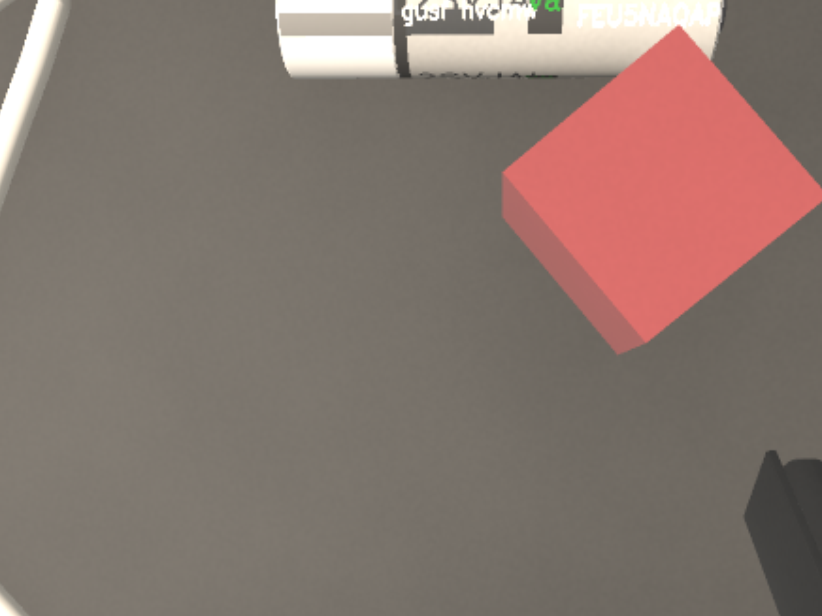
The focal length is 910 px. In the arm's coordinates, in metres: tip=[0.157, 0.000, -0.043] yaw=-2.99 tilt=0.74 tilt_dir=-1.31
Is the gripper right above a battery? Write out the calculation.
Battery: at (491, 12)
Going straight down, the gripper lands at: (349, 477)
Offset right in the picture ≈ 0.019 m
Offset up in the picture ≈ 0.054 m
Picture right, in the arm's axes = (cos(yaw), sin(yaw)) = (cos(-2.99), sin(-2.99)) = (-0.989, -0.151)
Picture up, in the arm's axes = (-sin(yaw), cos(yaw)) = (0.151, -0.989)
Move = offset right × picture right + offset up × picture up = 0.019 × (-0.989, -0.151) + 0.054 × (0.151, -0.989) = (-0.011, -0.056) m
New position = tip + move = (0.157, 0.000) + (-0.011, -0.056) = (0.146, -0.056) m
Length of the move = √((-0.011)² + (-0.056)²) = 0.057 m
Lined up (within 0.02 m)? 0.057 ≥ 0.02, so no
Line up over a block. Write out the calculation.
Block: at (655, 193)
Going straight down, the gripper lands at: (349, 477)
Offset right in the picture ≈ 0.036 m
Offset up in the picture ≈ 0.031 m
Picture right, in the arm's axes = (cos(yaw), sin(yaw)) = (cos(-2.99), sin(-2.99)) = (-0.989, -0.151)
Picture up, in the arm's axes = (-sin(yaw), cos(yaw)) = (0.151, -0.989)
Move = offset right × picture right + offset up × picture up = 0.036 × (-0.989, -0.151) + 0.031 × (0.151, -0.989) = (-0.031, -0.036) m
New position = tip + move = (0.157, 0.000) + (-0.031, -0.036) = (0.126, -0.036) m
Length of the move = √((-0.031)² + (-0.036)²) = 0.048 m
Lined up before moving (within 0.02 m)? 0.048 ≥ 0.02, so no
